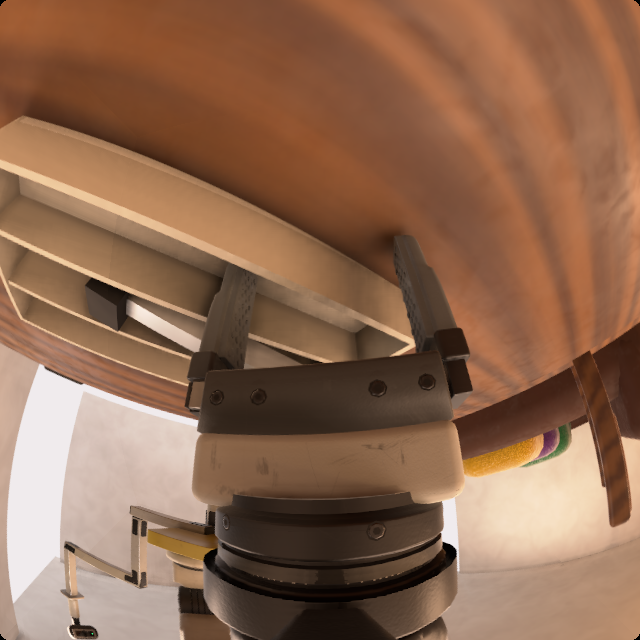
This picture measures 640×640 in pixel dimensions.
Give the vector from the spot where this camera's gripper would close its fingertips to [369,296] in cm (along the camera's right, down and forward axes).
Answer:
(2.3, 1.9, 0.1)

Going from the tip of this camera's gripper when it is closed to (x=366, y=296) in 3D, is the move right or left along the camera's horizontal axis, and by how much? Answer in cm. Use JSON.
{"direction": "right", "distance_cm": 2.1}

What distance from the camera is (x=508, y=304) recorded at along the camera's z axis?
0.17 metres

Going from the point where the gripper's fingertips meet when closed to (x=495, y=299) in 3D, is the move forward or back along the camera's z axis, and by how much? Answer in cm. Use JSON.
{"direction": "forward", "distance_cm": 3.5}

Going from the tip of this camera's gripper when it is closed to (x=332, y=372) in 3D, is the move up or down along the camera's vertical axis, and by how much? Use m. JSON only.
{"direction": "down", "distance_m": 0.044}

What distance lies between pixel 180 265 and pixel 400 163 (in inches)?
4.44

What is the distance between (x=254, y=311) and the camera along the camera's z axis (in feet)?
0.46

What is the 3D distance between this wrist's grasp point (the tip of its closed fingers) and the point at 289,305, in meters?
0.04

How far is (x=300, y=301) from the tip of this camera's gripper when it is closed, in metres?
0.04

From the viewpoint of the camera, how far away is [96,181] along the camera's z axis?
6.2 centimetres

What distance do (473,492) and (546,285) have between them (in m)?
4.54

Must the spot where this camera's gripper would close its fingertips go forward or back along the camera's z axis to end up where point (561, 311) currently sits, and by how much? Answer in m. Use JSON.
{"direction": "forward", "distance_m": 0.047}

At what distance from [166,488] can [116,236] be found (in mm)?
4265

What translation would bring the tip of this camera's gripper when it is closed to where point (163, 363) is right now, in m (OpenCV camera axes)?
(-0.117, 0.062, 0.050)

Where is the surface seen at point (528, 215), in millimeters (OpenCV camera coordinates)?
(110, -55, 106)

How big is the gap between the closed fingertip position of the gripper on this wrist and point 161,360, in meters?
0.14

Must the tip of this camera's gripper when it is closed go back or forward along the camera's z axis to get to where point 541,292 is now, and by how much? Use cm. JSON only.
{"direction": "forward", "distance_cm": 2.8}

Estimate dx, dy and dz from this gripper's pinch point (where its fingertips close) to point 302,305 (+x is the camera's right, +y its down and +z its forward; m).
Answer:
(-0.011, 0.022, 0.029)

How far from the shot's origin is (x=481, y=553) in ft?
7.97

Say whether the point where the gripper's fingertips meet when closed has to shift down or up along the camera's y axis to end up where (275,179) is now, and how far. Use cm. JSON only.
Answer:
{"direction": "up", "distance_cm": 2.7}
